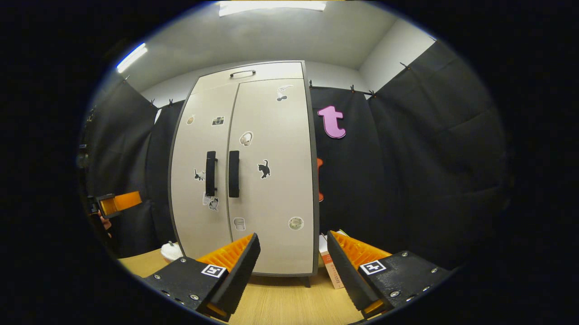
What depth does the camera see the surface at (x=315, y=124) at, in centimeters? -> around 94.0 centimeters
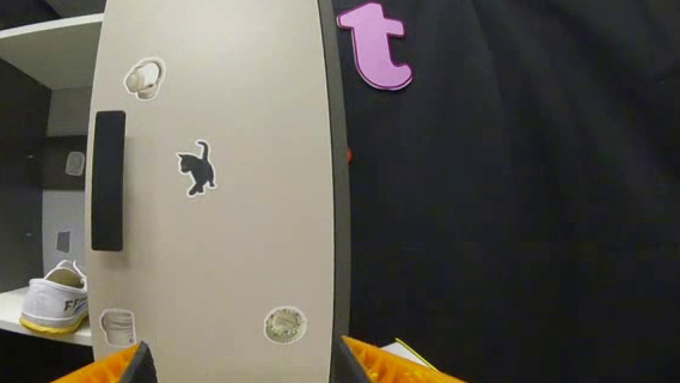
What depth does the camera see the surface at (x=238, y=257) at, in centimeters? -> around 35.8 centimeters
